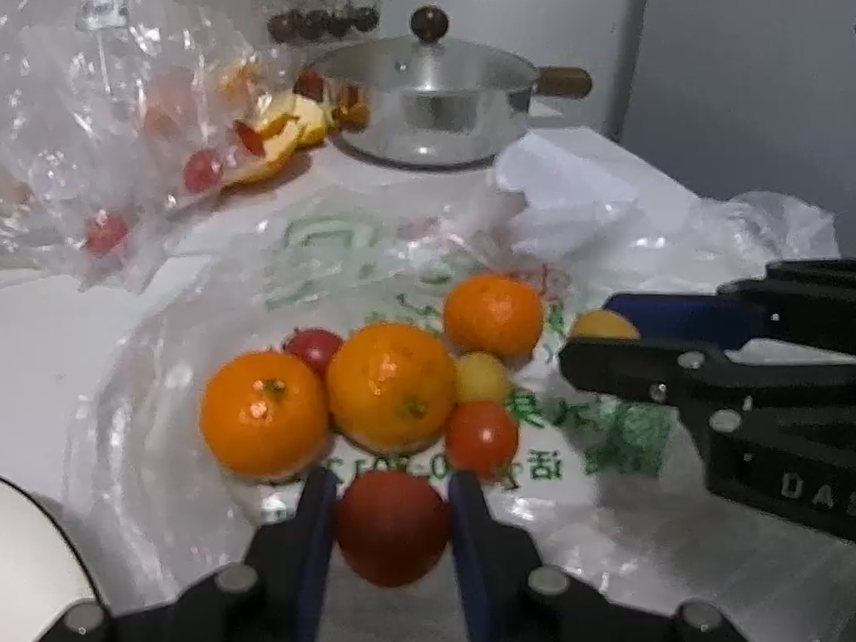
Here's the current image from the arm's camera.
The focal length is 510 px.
### Tearing strips off a print of this image starting at its top, which of the dark red tomato at pixel <392, 528> or the oranges is torn away first?
The oranges

### Sorting items by how far they are from the camera, closest first, does the dark red tomato at pixel <392, 528> come after the oranges?
No

